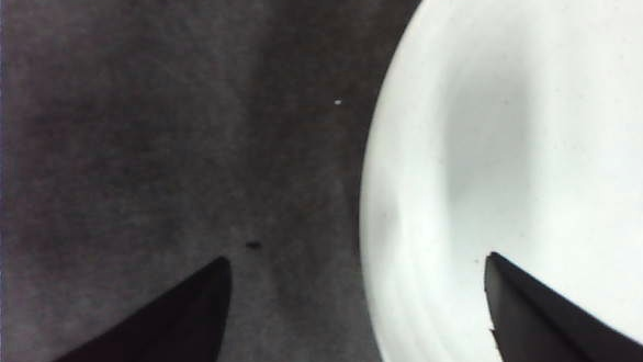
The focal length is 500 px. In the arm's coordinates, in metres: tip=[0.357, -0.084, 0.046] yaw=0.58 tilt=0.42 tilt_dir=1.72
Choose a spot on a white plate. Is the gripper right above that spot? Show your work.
White plate: at (572, 105)
Going straight down, the gripper lands at: (360, 265)
Gap right in the image ≈ 0.072 m
Gap up in the image ≈ 0.044 m
Image right, in the arm's axes = (cos(yaw), sin(yaw)) = (cos(0.58), sin(0.58)) = (0.836, 0.548)
Image up, in the arm's axes = (-sin(yaw), cos(yaw)) = (-0.548, 0.836)
Move = gap right × image right + gap up × image up = 0.072 × (0.836, 0.548) + 0.044 × (-0.548, 0.836) = (0.036, 0.076) m
Goal = tip + move = (0.357, -0.084) + (0.036, 0.076) = (0.393, -0.008) m
Length of the move = √(0.036² + 0.076²) = 0.084 m
Lined up (within 0.02 m)? 0.084 ≥ 0.02, so no
